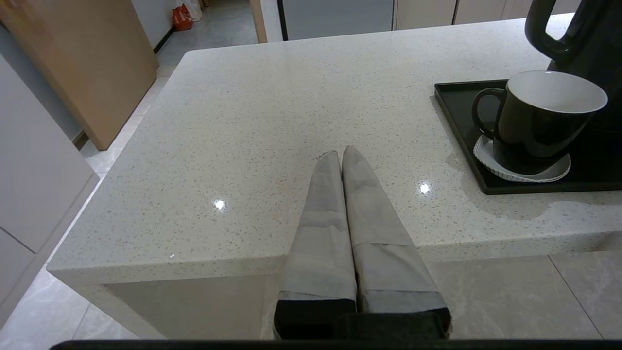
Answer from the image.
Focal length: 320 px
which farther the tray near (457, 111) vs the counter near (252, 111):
counter
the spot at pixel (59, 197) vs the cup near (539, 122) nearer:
cup near (539, 122)
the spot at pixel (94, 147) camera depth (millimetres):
2175
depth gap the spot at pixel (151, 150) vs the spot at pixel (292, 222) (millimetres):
135
